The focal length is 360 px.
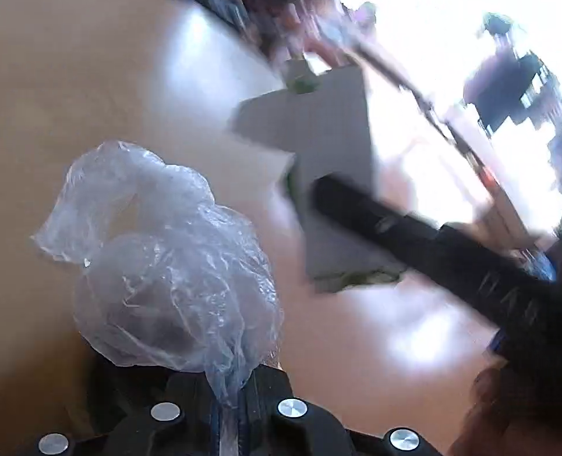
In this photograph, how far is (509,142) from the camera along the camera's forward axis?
2500 mm

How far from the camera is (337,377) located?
0.226 metres

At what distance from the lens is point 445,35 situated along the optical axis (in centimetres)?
262.0

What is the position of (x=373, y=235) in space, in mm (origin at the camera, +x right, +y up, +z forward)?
(40, -3, 153)

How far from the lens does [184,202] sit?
12.8 cm

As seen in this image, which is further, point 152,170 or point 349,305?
point 349,305

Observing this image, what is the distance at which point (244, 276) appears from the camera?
0.117m

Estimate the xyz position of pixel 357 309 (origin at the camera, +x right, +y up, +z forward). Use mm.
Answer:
(63, -63, 277)

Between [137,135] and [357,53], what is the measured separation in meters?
3.441

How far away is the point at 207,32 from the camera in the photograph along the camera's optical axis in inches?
17.28

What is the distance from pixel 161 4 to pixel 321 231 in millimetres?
463

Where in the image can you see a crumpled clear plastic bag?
(163, 265)

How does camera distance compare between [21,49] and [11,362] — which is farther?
[21,49]

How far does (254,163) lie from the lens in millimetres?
307

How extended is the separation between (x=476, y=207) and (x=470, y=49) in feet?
4.694

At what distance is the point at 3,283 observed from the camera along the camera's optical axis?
0.138 metres

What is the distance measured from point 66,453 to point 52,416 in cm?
9.1
